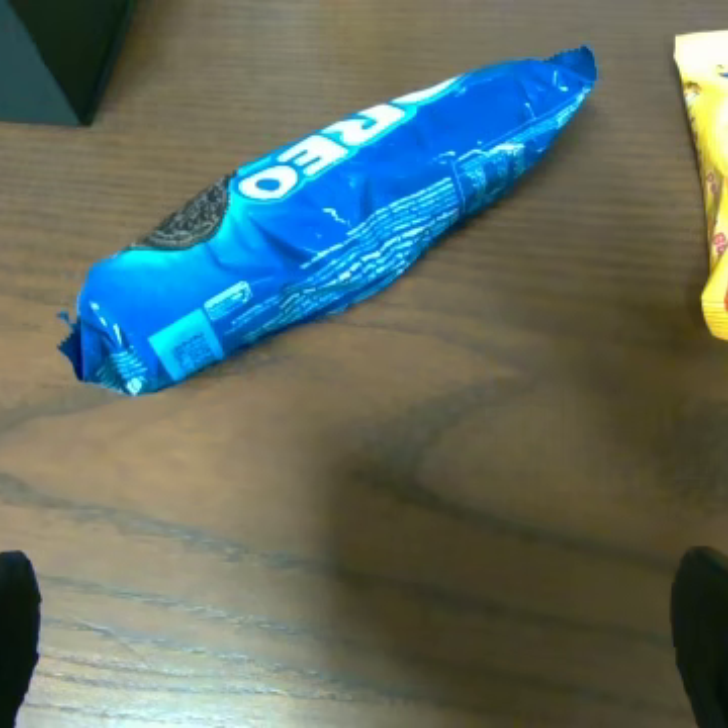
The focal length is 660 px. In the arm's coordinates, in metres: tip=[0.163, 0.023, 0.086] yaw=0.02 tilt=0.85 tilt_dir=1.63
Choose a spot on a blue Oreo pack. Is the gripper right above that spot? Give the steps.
Blue Oreo pack: pixel (334, 193)
Where the gripper would land: (364, 627)
Offset right in the image: about -0.008 m
Offset up in the image: about 0.117 m
Image right, in the arm's axes = (cos(yaw), sin(yaw)) = (cos(0.02), sin(0.02)) = (1.000, 0.020)
Image up, in the arm's axes = (-sin(yaw), cos(yaw)) = (-0.020, 1.000)
Move = offset right * image right + offset up * image up = -0.008 * (1.000, 0.020) + 0.117 * (-0.020, 1.000) = (-0.010, 0.117) m
Goal = tip + move = (0.163, 0.023) + (-0.010, 0.117) = (0.153, 0.140) m
Distance to move = sqrt((-0.010)^2 + 0.117^2) = 0.117 m
Lined up (within 0.02 m)? 0.117 >= 0.02, so no
